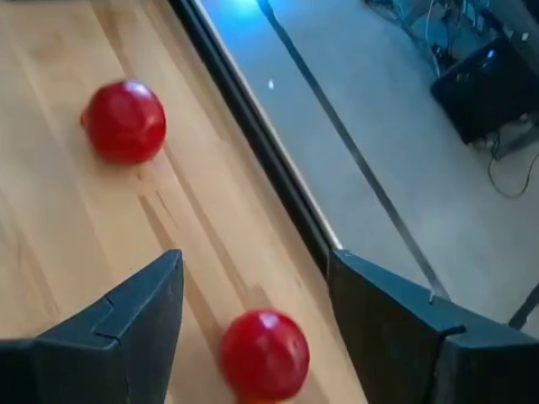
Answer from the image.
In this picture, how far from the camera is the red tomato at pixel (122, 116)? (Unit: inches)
11.0in
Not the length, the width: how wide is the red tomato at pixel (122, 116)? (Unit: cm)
6.4cm
